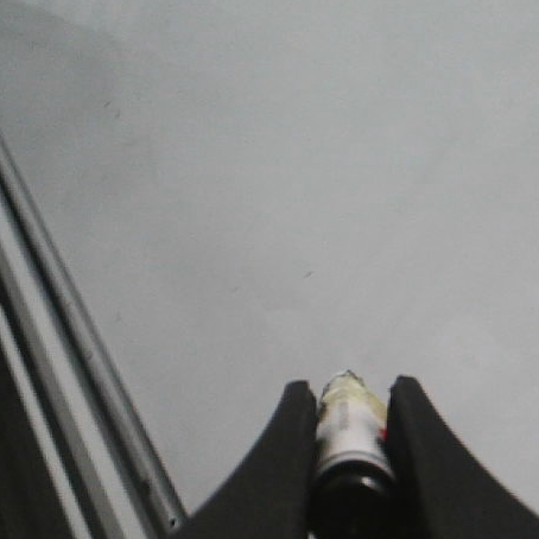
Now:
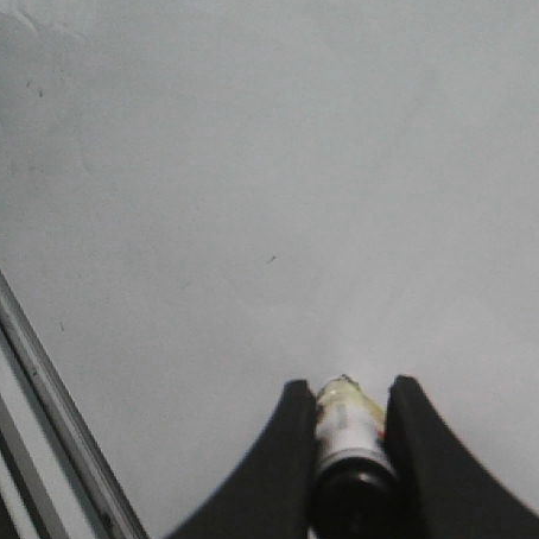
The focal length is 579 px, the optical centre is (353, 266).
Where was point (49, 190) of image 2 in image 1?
[117, 199]
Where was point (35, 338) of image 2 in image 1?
[92, 325]
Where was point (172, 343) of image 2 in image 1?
[217, 339]
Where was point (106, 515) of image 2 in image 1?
[145, 482]
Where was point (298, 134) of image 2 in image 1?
[339, 178]
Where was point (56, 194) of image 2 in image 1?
[124, 203]
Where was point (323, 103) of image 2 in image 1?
[362, 156]
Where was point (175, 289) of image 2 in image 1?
[223, 294]
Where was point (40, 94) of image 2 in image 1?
[117, 116]
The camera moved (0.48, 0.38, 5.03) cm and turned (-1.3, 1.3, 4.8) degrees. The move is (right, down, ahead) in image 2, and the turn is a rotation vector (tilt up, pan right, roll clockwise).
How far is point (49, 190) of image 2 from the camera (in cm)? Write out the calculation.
Match in image 1: (117, 199)
Lens distortion: small
With the camera's turn undone = (117, 199) rotated by (1.3, -1.3, -4.8) degrees = (96, 206)
Parallax in x = 96 - 49 = 47 px
Pixels from centre = 96 - 353 = -257 px
Depth = (focal length × move right - pixels from centre × move ahead) / parallax = (579 × 0.48 - (-257) × 5.03) / 47 = (277.92 - (-1292.71)) / 47 = 1570.63 / 47 = 33.4 cm
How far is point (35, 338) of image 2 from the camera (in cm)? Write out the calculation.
Match in image 1: (92, 325)
Lens distortion: small
With the camera's turn undone = (92, 325) rotated by (1.3, -1.3, -4.8) degrees = (82, 335)
Parallax in x = 82 - 35 = 47 px
Pixels from centre = 82 - 353 = -271 px
Depth = (focal length × move right - pixels from centre × move ahead) / parallax = (579 × 0.48 - (-271) × 5.03) / 47 = (277.92 - (-1363.13)) / 47 = 1641.05 / 47 = 34.9 cm
